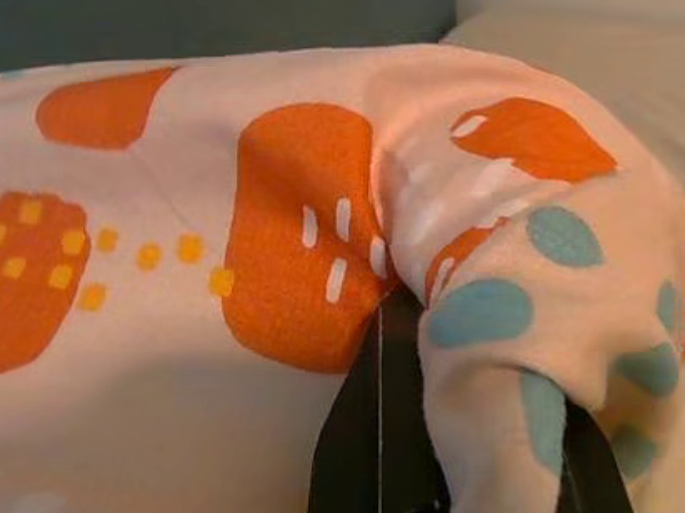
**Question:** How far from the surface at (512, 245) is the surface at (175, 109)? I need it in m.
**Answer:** 0.078 meters

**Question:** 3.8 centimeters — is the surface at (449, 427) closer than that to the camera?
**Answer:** no

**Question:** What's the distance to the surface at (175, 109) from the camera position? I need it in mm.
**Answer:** 126 millimeters

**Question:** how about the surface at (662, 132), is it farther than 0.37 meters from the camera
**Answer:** yes

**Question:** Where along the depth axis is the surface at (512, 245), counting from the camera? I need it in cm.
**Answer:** 7.3 centimeters

